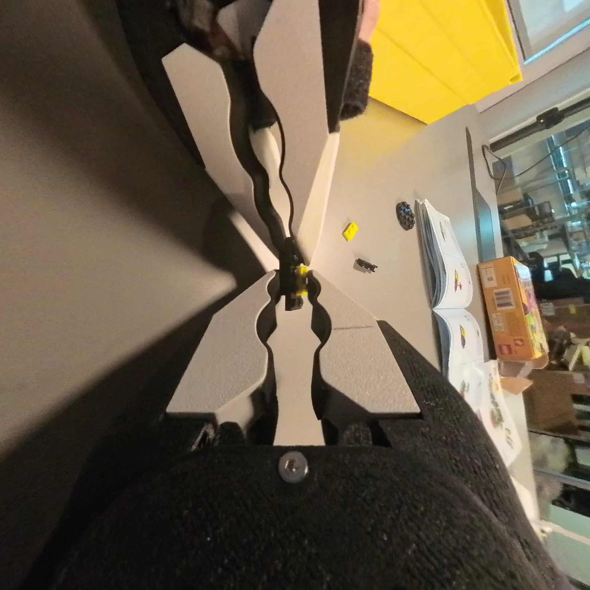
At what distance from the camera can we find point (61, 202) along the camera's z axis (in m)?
0.10

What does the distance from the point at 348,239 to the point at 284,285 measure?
0.10 metres

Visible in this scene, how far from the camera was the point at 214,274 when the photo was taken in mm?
131

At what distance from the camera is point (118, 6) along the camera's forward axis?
0.307 feet

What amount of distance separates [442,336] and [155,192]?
0.30 m

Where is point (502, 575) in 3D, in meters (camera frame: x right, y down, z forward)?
(0.032, 0.043, 0.038)

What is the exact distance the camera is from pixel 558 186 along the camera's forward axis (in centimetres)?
336.7

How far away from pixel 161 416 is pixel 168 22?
135mm

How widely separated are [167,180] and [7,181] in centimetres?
5.5

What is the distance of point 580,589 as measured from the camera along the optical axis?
93.96 inches

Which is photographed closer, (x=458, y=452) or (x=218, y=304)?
(x=458, y=452)

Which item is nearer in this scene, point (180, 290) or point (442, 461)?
point (442, 461)

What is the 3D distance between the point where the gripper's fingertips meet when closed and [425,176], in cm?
29.7

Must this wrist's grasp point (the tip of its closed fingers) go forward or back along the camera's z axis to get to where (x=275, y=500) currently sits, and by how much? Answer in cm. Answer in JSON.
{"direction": "back", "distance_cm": 10.8}

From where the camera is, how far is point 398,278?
25.0cm

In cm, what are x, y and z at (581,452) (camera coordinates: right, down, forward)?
(519.4, 285.7, 449.1)

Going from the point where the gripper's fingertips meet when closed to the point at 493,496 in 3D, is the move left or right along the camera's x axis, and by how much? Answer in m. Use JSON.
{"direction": "right", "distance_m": 0.040}

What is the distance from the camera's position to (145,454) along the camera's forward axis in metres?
0.06

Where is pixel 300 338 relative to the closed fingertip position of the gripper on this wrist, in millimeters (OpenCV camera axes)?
(4, 42, 7)

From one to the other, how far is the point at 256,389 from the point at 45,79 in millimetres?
147

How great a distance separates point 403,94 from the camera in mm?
273

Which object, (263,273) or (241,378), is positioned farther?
(263,273)

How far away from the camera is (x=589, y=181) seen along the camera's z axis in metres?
2.62

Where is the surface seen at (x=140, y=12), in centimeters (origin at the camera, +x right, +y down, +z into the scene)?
(-5.8, -10.5, 9.2)

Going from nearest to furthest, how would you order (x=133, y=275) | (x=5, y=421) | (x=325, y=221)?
(x=5, y=421), (x=133, y=275), (x=325, y=221)

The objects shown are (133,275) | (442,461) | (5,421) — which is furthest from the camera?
(133,275)

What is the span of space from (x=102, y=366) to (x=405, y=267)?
0.26 metres
